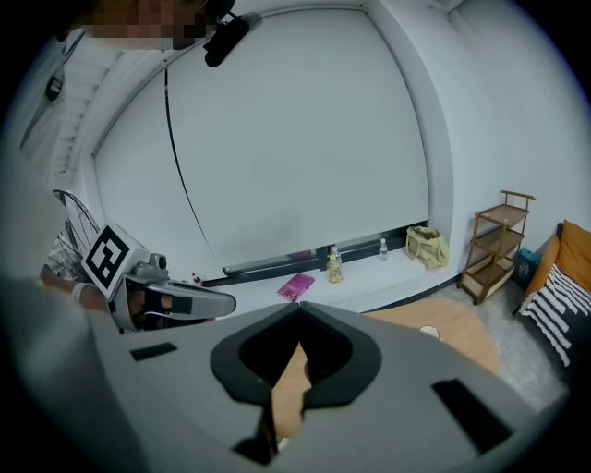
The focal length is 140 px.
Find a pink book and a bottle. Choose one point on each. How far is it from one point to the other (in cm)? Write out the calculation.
Pink book: pixel (296, 286), depth: about 94.5 cm
Bottle: pixel (333, 268), depth: about 86.1 cm
Gap in the image plane: about 27.9 cm
Depth gap = 94.5 - 86.1 = 8.4 cm
Total distance = sqrt(gap in the image plane^2 + depth gap^2) = sqrt(27.9^2 + 8.4^2) = 29.1 cm
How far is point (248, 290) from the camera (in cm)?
105.8
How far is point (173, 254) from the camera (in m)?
1.023
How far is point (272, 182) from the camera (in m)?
0.804
